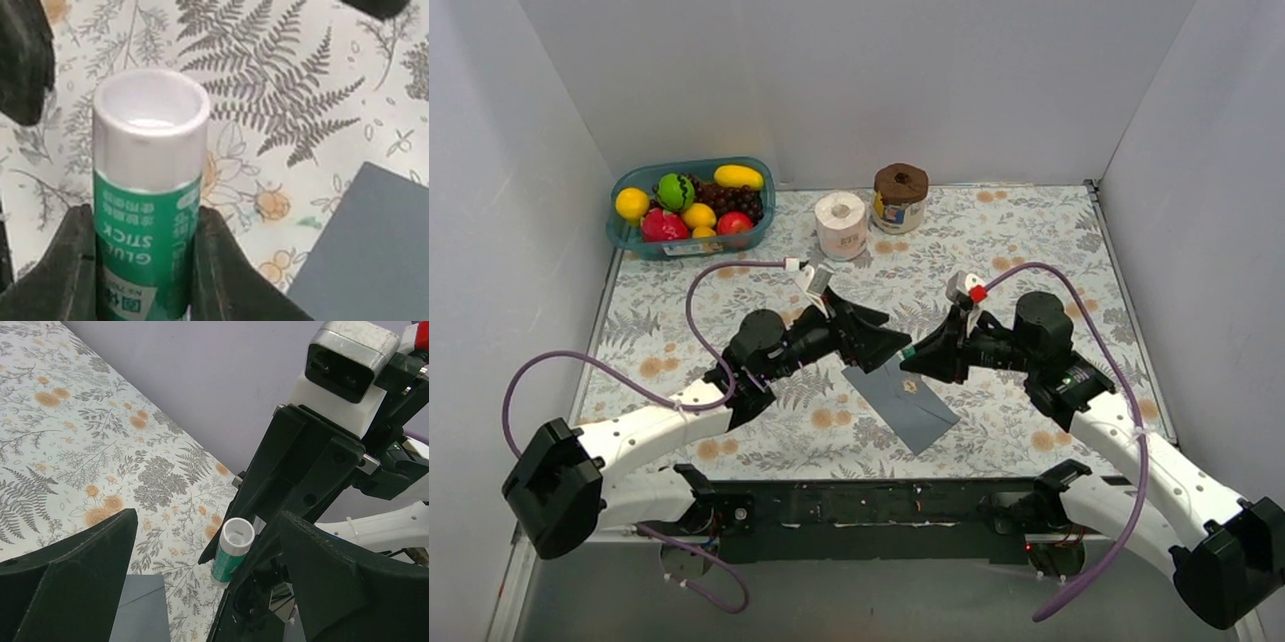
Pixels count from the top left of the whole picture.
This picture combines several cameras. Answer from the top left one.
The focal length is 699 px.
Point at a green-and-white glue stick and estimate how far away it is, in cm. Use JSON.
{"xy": [149, 153], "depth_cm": 10.9}
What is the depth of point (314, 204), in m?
0.378
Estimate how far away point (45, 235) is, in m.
0.414
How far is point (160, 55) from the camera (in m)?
0.458
